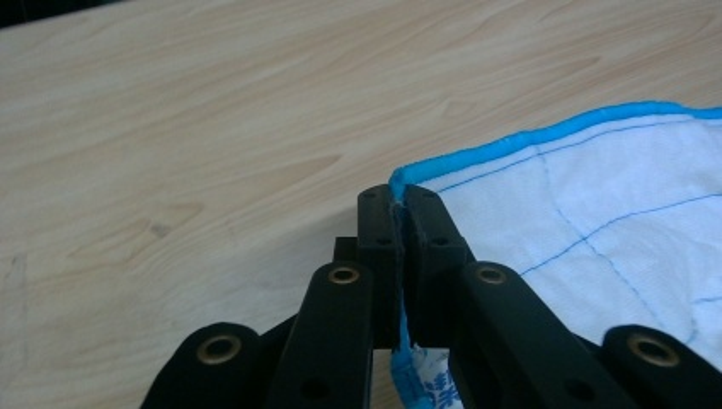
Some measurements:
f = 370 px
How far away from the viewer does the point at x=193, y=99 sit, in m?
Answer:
about 0.219 m
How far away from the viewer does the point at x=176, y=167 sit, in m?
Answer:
about 0.194 m
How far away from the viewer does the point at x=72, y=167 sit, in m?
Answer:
about 0.196 m
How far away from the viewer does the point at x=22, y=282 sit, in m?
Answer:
about 0.165 m
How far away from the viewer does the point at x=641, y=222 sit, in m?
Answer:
about 0.171 m
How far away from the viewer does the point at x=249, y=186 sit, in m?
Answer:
about 0.187 m
